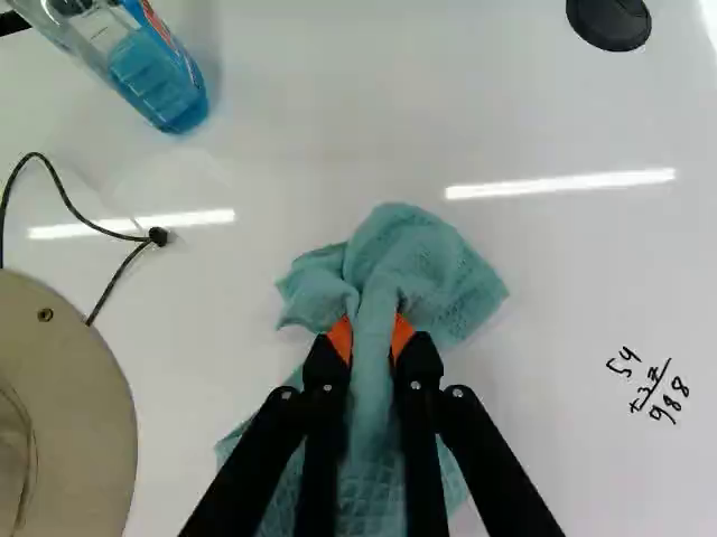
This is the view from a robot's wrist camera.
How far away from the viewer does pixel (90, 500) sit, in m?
Maybe 0.203 metres.
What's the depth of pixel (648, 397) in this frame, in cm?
Roughly 22.0 centimetres.
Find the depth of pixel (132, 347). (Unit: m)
Roughly 0.229 metres.
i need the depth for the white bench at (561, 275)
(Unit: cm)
23.1 centimetres or so.
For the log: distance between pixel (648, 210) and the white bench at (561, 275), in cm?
It comes to 10.3 centimetres.
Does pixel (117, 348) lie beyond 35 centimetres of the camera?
No
